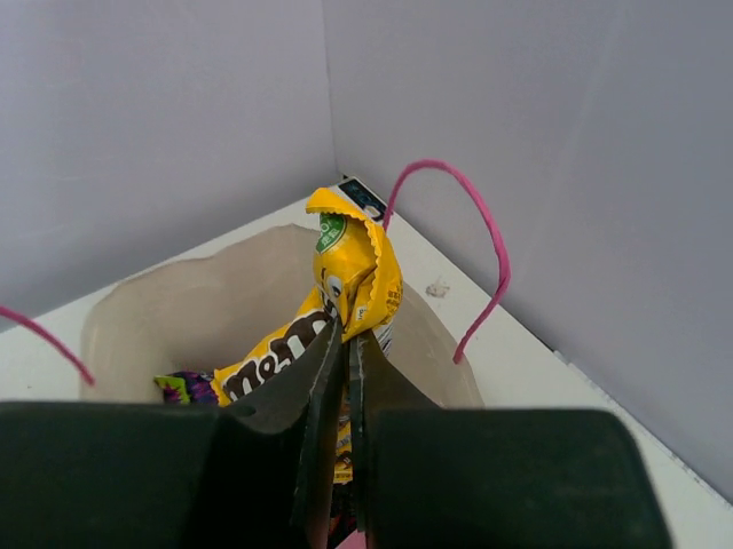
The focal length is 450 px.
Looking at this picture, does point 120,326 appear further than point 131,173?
No

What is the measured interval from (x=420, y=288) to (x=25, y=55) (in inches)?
19.63

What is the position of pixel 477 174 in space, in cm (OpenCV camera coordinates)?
(12.8, -12.5, 52.1)

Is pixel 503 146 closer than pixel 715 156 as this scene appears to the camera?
No

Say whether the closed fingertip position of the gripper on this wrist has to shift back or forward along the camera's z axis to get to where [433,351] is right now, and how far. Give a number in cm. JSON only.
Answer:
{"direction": "forward", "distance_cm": 9.7}

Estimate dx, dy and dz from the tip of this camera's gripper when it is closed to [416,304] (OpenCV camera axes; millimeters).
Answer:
(35, -3, 117)

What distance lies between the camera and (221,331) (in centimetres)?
32.0

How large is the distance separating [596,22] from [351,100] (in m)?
0.377

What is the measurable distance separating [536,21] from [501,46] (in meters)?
0.043

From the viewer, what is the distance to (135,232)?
0.629 metres

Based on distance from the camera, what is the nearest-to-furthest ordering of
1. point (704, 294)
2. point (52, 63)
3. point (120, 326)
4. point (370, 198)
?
point (120, 326)
point (704, 294)
point (52, 63)
point (370, 198)

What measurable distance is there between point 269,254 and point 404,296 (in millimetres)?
98

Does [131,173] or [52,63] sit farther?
[131,173]

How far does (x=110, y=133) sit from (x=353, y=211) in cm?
51.9

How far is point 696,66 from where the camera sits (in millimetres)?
297

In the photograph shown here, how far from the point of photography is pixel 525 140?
44.1cm

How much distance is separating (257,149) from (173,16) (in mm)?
202

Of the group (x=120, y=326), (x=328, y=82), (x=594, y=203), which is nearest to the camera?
(x=120, y=326)

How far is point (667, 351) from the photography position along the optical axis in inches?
16.37

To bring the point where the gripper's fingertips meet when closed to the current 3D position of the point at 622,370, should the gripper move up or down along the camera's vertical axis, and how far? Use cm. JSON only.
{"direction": "down", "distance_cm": 7.8}

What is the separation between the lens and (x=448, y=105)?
503mm

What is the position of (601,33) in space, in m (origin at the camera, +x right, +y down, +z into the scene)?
(0.178, -0.187, 0.335)

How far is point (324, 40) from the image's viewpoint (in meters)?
0.618

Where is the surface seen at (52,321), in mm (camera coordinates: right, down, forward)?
(-404, 52, 569)

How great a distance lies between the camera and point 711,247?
0.341 meters

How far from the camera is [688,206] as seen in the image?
341mm

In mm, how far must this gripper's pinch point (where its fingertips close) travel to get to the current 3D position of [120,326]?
181
